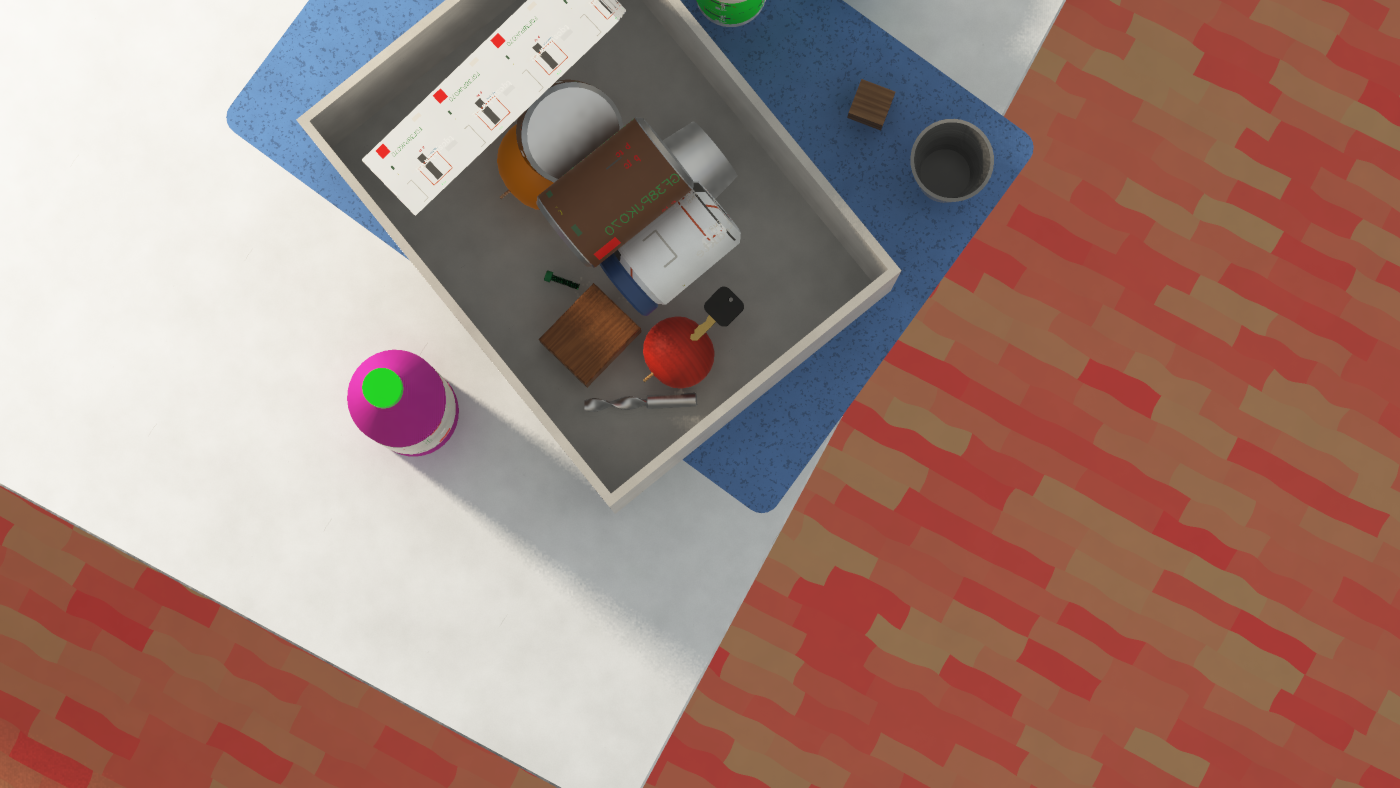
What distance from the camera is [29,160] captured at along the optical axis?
3059 millimetres

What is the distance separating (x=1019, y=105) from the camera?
3.967 meters

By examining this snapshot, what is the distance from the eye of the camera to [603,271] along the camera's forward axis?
10.000 feet

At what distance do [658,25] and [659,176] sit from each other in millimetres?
237

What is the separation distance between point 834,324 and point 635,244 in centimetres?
17.8

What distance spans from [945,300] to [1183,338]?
26.4cm

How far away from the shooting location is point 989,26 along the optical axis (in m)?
3.065

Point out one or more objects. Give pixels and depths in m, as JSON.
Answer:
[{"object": "can", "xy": [614, 192], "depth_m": 2.871}, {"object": "key", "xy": [719, 311], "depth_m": 2.980}]

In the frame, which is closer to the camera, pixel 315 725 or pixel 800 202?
pixel 800 202

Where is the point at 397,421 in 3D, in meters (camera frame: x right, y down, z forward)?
(-0.237, 0.022, 2.820)

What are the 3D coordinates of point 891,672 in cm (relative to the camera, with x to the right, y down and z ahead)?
(20.9, 30.3, 392.6)

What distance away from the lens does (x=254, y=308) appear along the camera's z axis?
3050mm

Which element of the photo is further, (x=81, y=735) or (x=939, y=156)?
(x=81, y=735)

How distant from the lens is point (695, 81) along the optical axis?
3.059 metres

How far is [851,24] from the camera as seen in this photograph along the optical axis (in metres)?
3.065

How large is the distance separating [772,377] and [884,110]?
0.273 meters

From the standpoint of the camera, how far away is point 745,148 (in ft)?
10.022
